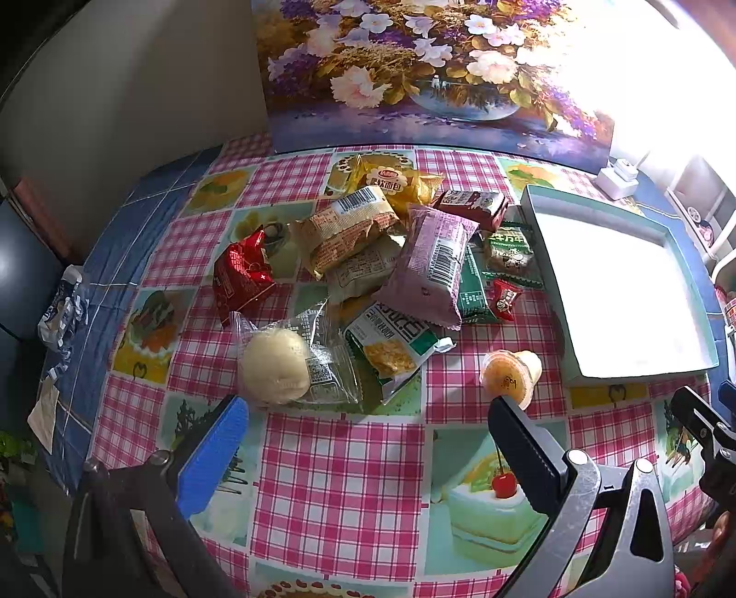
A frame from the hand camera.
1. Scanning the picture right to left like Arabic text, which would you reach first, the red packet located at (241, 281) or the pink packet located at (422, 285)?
the pink packet
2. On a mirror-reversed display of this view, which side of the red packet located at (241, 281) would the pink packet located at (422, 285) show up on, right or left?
left
